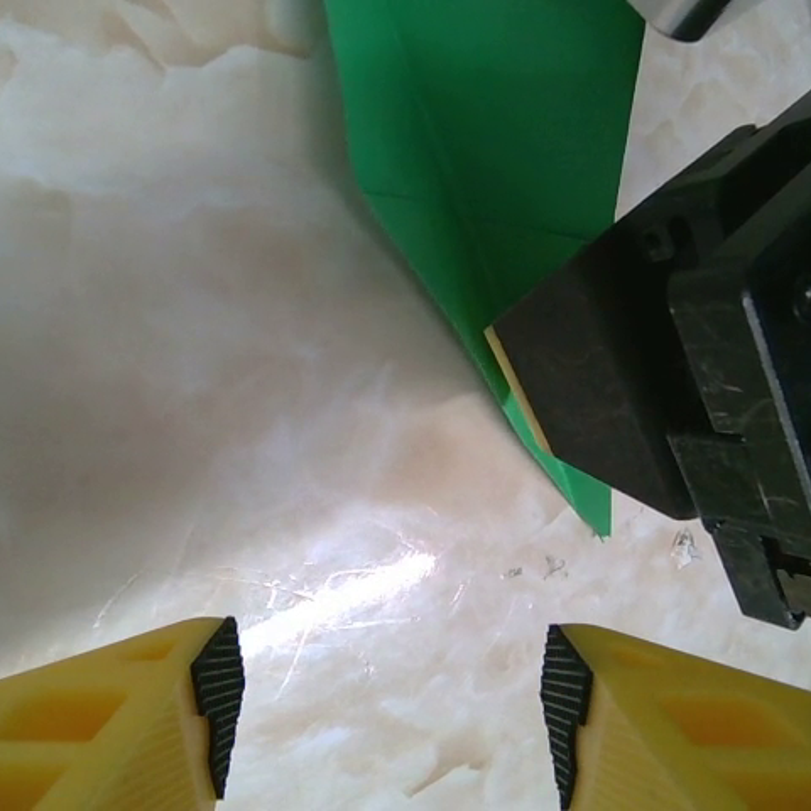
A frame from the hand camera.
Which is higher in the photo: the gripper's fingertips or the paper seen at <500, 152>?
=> the paper seen at <500, 152>
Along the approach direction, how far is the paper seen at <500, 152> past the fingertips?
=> approx. 100 millimetres
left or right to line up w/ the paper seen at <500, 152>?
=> right
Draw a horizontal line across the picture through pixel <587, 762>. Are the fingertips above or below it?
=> above
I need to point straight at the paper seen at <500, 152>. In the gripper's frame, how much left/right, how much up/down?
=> 25 millimetres right; 58 millimetres up
